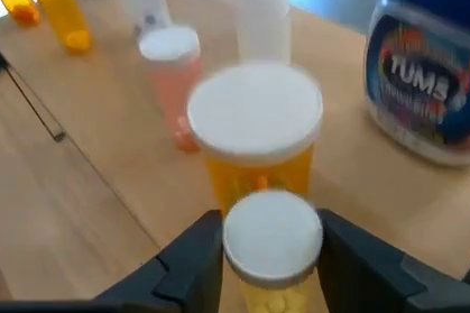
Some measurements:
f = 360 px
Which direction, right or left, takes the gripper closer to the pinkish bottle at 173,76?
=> left
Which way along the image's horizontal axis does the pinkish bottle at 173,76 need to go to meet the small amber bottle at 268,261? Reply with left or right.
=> right
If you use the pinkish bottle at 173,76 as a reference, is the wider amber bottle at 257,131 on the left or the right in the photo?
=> right
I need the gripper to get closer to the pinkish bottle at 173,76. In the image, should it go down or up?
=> up
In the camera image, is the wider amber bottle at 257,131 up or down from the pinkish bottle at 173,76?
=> down
